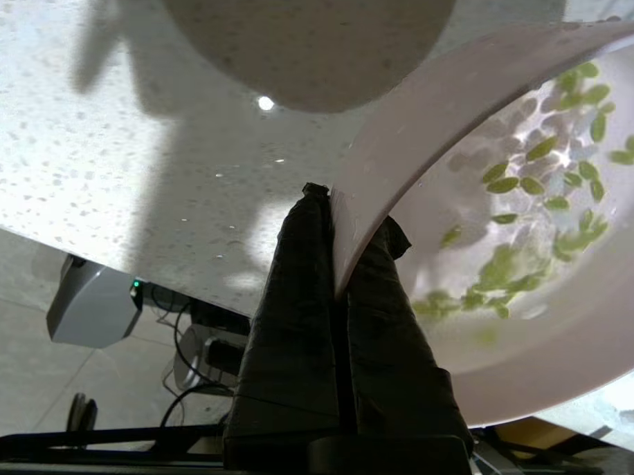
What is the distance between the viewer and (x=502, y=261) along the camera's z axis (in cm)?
17.3

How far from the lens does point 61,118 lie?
0.597 feet

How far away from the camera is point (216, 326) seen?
833 mm

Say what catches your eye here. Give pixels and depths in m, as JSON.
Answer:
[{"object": "bowl", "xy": [602, 320], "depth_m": 0.170}]

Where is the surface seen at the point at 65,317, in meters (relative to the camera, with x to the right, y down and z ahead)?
(-0.578, 0.183, 0.998)

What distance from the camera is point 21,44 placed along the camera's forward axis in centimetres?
16.1

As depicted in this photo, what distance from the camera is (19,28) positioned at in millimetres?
158

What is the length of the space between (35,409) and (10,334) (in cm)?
41.1

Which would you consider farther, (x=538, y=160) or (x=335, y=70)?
(x=335, y=70)

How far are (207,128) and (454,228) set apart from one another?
11.7cm

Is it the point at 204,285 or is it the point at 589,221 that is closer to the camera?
the point at 589,221

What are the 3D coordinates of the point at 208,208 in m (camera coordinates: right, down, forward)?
(-0.057, -0.015, 0.234)

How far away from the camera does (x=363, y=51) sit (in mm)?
209

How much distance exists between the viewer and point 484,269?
17.4cm

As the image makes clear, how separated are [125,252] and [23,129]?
0.258 ft

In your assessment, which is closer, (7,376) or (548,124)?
(548,124)

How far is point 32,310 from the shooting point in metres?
1.263

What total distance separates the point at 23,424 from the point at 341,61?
188.5 cm
